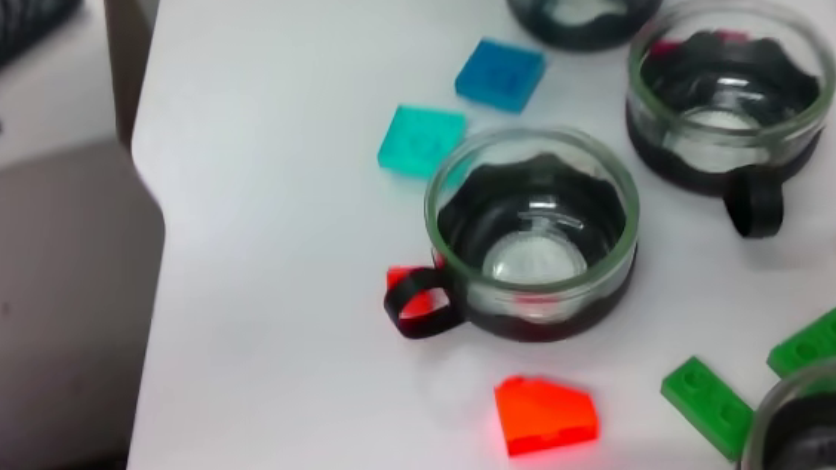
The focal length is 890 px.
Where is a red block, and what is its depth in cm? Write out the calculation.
Pixel: (543, 415)
Edge pixels: (499, 419), (591, 400)
Size in pixels = sqrt((591 - 499)^2 + (419 - 400)^2) = 94 px
Physical size ≈ 3.2 cm
Distance from the camera = focal length * physical size / size in pixels = 890 * 3.2 / 94 = 30.3 cm
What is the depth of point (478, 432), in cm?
32.0
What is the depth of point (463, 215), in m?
0.357
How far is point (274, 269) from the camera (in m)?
0.376
